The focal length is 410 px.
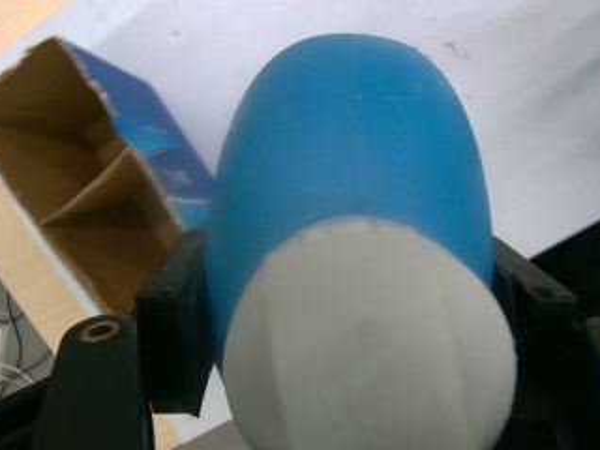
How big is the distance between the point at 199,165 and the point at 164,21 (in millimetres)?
163

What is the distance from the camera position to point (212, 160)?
1.496 ft

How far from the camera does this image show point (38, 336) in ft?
4.019

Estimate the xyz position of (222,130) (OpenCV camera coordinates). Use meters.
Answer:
(-0.086, -0.105, 0.451)

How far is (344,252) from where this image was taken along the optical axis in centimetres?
6.2

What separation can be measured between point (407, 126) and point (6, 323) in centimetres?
149.4

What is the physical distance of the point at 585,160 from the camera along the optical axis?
43.6 centimetres

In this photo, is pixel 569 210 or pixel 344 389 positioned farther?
pixel 569 210

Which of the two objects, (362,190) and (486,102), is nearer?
(362,190)

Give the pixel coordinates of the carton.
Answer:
[75,188]

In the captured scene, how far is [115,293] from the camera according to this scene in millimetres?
344

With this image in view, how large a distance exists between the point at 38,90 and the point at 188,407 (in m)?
0.365

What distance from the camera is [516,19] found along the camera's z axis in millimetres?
418

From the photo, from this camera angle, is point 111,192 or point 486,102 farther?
point 486,102

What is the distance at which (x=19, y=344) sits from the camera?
4.030 feet

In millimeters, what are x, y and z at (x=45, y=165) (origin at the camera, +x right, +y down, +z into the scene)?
(-231, -54, 365)

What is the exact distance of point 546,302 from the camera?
2.88 inches

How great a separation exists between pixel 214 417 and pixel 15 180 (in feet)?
1.180
